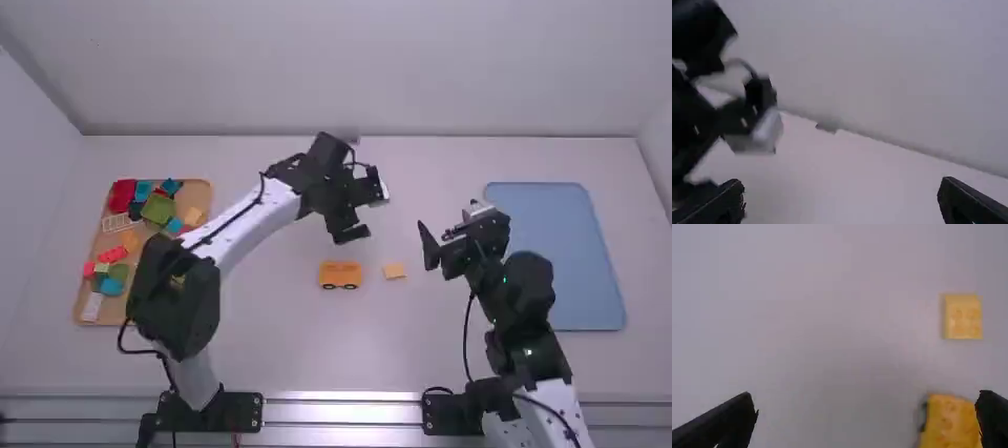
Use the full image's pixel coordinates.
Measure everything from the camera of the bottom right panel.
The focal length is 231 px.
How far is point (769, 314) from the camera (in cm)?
25.6
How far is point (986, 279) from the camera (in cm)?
24.0
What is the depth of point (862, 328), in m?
0.244
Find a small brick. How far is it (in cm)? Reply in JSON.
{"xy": [963, 316], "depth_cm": 22.3}
